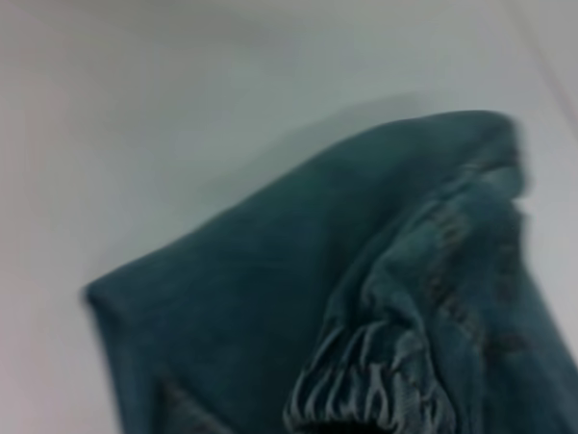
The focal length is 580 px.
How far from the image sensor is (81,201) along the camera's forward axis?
9.69 inches

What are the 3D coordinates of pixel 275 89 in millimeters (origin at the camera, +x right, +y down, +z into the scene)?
(-7, -67, 306)

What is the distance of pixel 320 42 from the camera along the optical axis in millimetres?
330

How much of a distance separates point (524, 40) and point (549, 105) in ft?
0.167

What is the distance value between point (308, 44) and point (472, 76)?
112 millimetres

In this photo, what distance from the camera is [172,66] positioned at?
28.8 centimetres

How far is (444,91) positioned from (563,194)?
95mm

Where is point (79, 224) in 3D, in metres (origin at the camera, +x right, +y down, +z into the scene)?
(-0.086, 0.003, 0.242)

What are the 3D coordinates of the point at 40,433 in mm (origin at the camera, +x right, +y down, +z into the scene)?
(-87, 76, 209)

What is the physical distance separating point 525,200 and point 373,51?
124 mm

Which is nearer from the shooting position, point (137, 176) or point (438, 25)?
point (137, 176)

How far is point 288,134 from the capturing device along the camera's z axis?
0.978ft

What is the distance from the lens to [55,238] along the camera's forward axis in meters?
0.236

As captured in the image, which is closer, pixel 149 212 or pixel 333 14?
pixel 149 212

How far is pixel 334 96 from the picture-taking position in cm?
31.9

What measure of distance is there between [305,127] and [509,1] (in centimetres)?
20.8

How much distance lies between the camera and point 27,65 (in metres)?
0.261

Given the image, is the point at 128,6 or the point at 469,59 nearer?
the point at 128,6

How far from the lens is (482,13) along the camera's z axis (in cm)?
39.4

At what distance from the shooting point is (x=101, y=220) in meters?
0.246

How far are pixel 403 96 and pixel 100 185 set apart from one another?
17.9 centimetres
